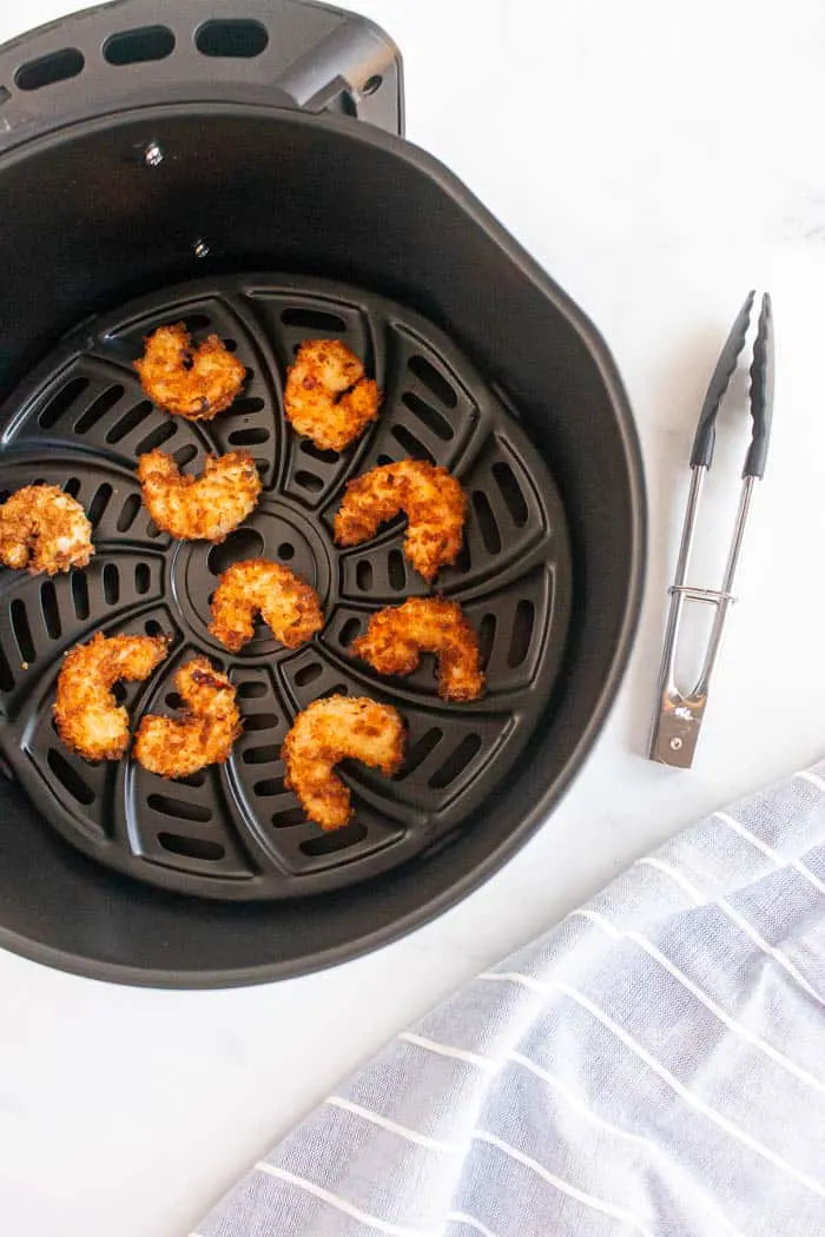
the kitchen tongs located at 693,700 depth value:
579 millimetres
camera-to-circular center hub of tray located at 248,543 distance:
647 millimetres
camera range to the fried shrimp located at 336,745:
602 millimetres
